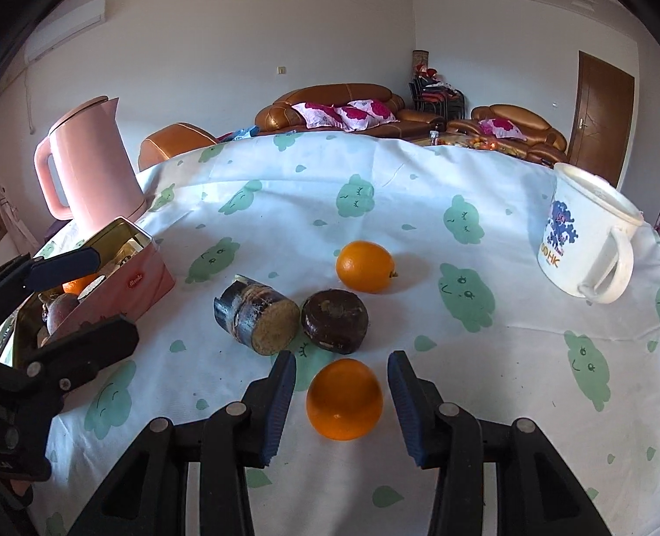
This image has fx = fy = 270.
the spot at column 293, row 266 depth (from camera) - 21.6 cm
the spot at column 188, row 401 distance from lens - 13.0 cm
the spot at column 188, row 401 ↔ the spot at column 123, row 367 distance - 7.3 cm
the spot at column 123, row 367 depth value - 14.6 cm
the spot at column 300, row 513 / the spot at column 293, row 266 distance - 17.5 cm
